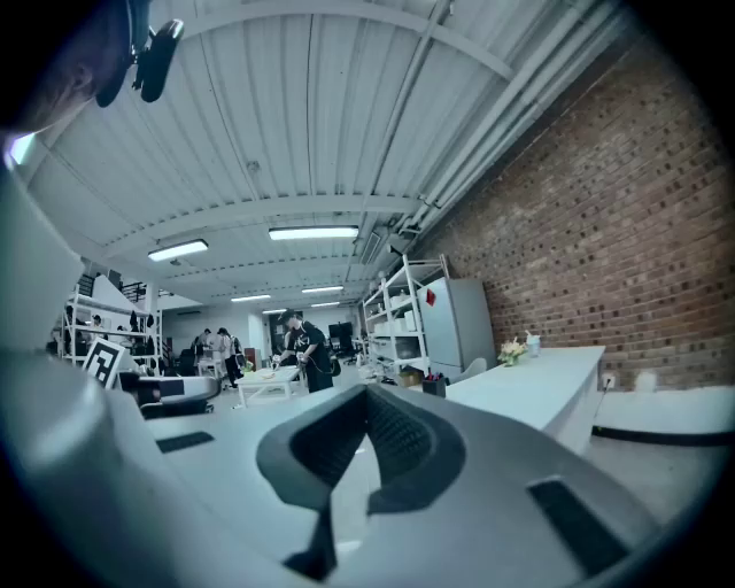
**So which is further, the spot at (445, 317) or the spot at (400, 216)? Tell me briefly.**
The spot at (400, 216) is more distant.

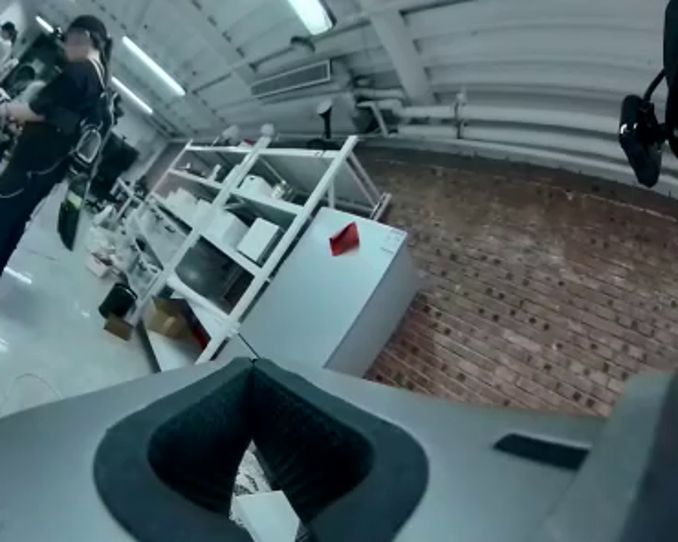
**So which is further, the spot at (83, 237) or the spot at (389, 61)? Tell me briefly.**
The spot at (83, 237) is more distant.

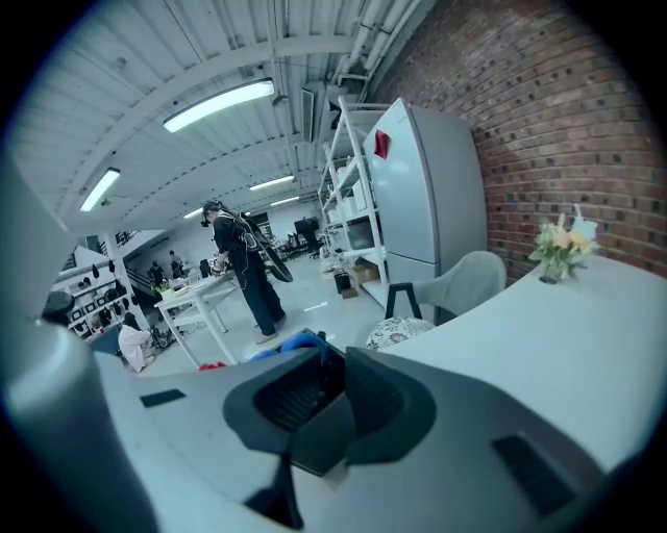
**So which is further, the spot at (276, 208) or the spot at (348, 199)? Tell me briefly.**
The spot at (276, 208) is more distant.

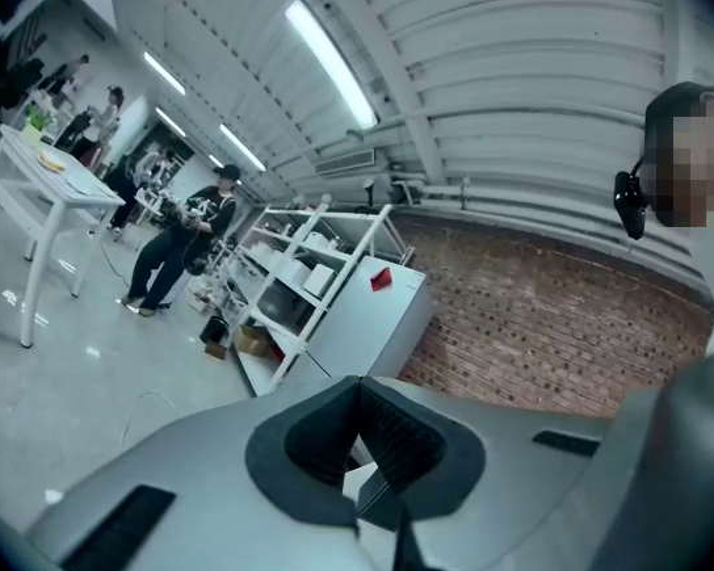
**So which is further, the spot at (448, 197) or the spot at (348, 155)? Tell me briefly.**
The spot at (348, 155) is more distant.

